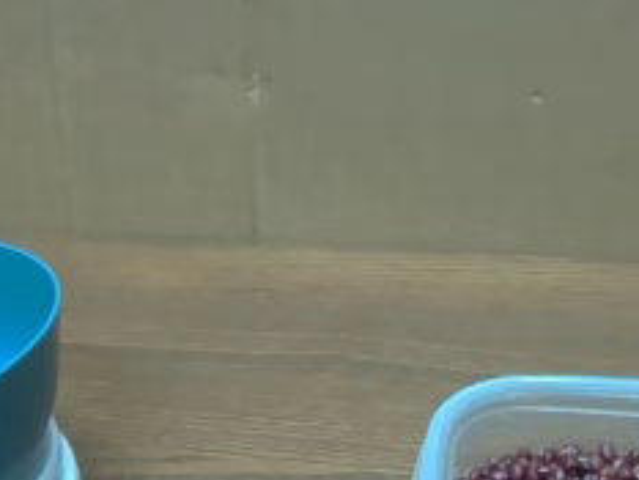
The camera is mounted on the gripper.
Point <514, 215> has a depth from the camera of 61.2 centimeters.
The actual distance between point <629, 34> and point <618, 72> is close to 2.4 centimeters.
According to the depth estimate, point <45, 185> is 67.8 centimeters from the camera.
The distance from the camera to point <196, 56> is 61.8 centimeters.
